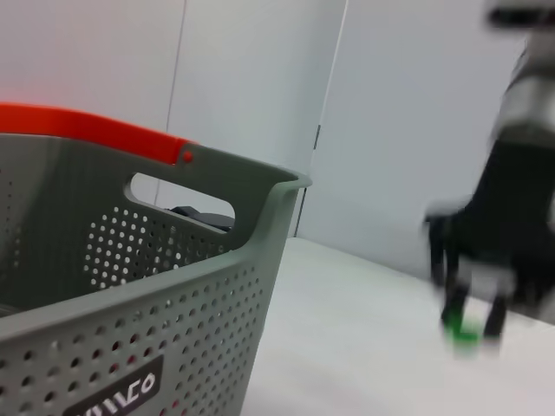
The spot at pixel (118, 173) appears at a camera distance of 45.5 centimeters.
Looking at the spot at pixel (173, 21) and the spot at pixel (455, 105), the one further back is the spot at pixel (455, 105).
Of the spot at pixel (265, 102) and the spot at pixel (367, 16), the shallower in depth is the spot at pixel (265, 102).
